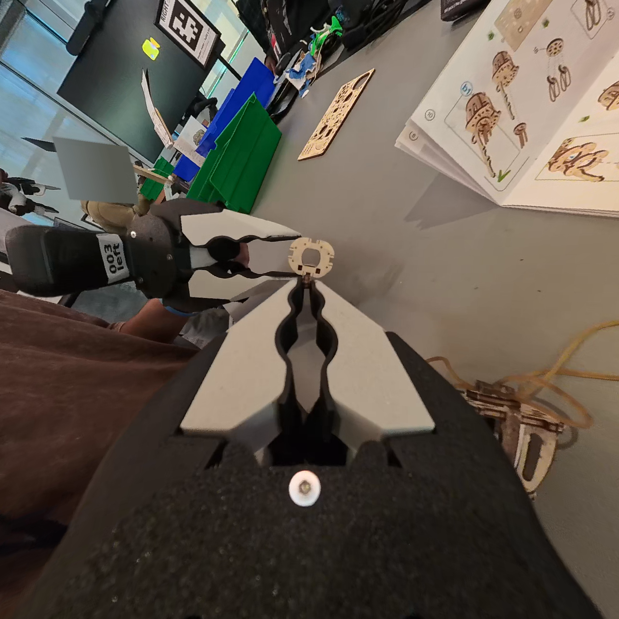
estimated depth of the dark screen located at (110, 77) (m): 2.806
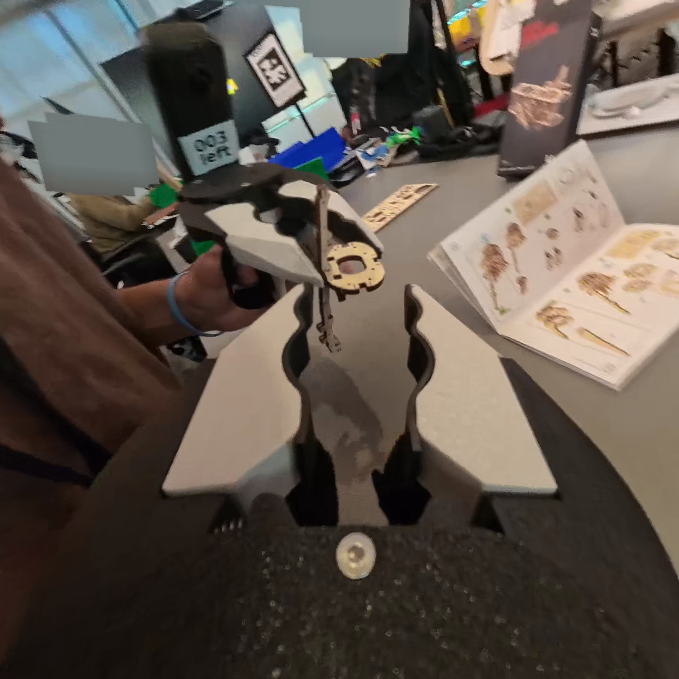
estimated depth of the point at (30, 304) (m): 0.235
